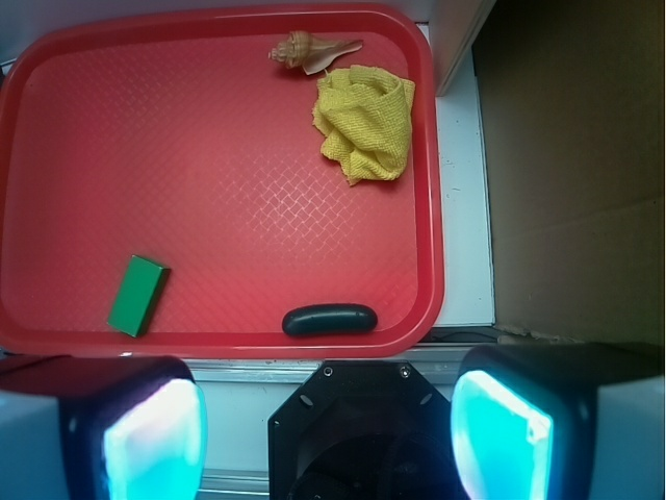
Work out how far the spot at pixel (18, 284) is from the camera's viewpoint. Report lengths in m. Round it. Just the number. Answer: 0.32
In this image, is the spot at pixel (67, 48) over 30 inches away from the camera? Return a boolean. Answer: False
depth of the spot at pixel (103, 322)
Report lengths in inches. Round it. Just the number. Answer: 12
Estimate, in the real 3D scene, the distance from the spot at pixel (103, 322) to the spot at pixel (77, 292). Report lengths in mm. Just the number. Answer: 40
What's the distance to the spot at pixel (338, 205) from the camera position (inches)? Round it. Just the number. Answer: 12
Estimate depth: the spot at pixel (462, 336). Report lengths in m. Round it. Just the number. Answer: 0.30
